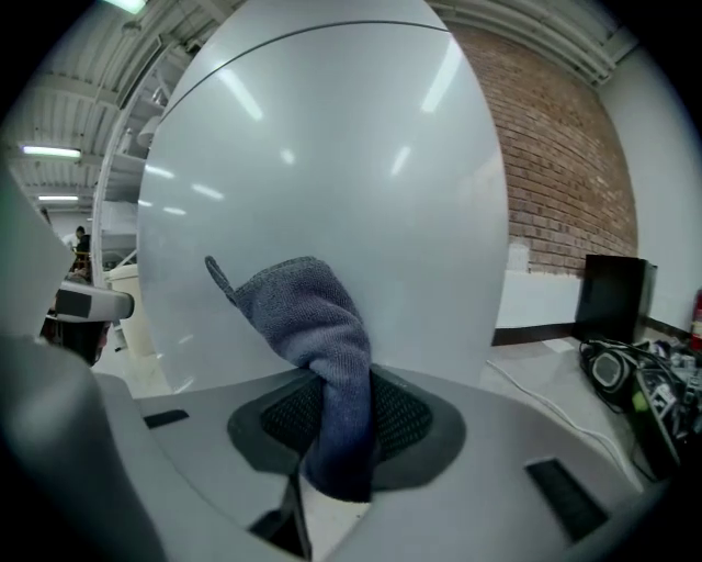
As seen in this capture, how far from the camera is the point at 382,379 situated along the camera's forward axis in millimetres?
86

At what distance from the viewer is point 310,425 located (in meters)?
0.078

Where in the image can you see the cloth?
[318,340]
